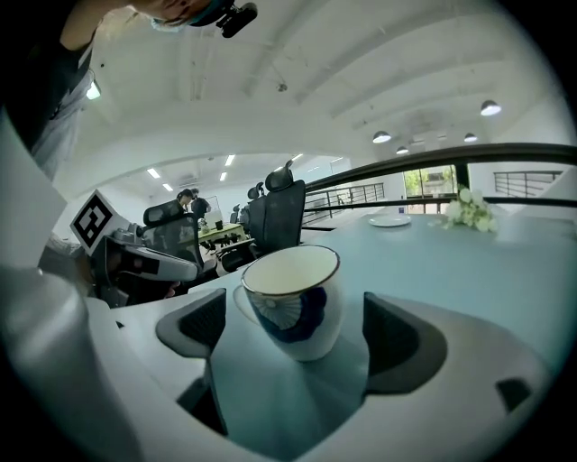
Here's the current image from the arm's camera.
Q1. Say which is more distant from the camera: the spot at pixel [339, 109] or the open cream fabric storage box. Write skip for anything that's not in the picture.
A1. skip

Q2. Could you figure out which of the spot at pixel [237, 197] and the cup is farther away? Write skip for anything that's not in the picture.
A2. spot at pixel [237, 197]

